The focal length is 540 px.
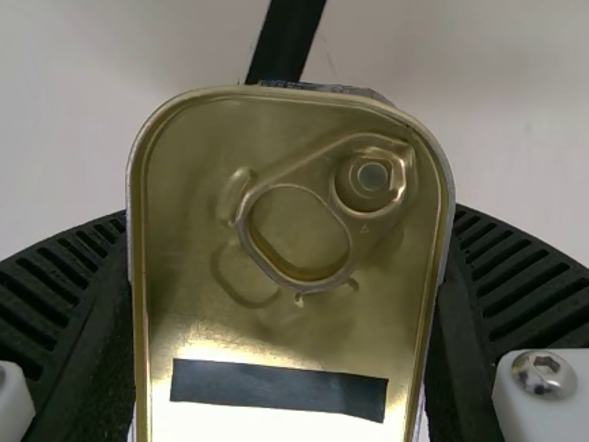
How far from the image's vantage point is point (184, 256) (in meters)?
0.096

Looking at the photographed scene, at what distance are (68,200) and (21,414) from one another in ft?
0.491

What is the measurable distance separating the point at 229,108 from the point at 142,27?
0.118 meters

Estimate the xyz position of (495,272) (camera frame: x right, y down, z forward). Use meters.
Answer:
(0.035, 0.009, 0.090)

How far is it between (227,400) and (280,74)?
121 millimetres

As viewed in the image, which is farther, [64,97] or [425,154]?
[64,97]

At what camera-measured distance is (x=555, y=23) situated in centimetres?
17.5

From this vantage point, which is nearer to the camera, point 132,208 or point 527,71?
point 132,208

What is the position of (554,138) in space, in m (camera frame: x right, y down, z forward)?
(0.093, -0.030, 0.184)

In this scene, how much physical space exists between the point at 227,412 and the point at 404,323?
0.037m

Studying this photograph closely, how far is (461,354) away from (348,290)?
2.5 centimetres

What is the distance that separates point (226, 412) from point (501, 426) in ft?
0.179

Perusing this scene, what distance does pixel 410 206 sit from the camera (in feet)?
0.295

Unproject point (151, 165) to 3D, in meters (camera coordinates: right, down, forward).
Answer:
(-0.024, -0.010, 0.092)

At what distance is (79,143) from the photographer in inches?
7.83

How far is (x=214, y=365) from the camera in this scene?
0.330 ft

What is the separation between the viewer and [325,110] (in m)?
0.088

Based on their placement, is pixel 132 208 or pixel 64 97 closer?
pixel 132 208

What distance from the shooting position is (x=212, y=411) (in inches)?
4.04

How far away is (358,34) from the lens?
182 millimetres

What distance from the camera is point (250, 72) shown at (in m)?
0.188
